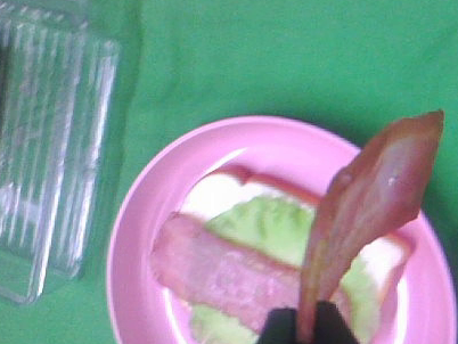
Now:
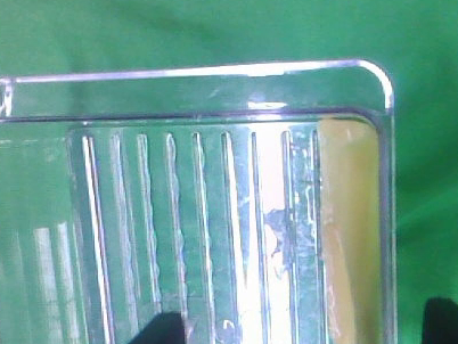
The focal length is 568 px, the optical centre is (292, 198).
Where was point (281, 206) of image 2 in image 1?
out of view
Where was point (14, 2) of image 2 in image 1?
out of view
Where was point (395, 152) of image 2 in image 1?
out of view
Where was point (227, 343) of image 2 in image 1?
out of view
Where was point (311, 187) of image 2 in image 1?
out of view
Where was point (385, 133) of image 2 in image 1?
out of view
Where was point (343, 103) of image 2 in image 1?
out of view
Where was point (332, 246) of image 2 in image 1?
out of view
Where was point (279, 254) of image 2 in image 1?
out of view
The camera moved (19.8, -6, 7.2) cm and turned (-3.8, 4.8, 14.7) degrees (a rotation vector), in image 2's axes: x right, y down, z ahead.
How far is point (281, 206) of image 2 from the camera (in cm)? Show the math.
Match in image 1: out of view, so can't triangulate
Estimated depth ~ 20.9 cm
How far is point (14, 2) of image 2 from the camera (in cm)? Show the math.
Match in image 1: out of view, so can't triangulate
Estimated depth ~ 21.9 cm
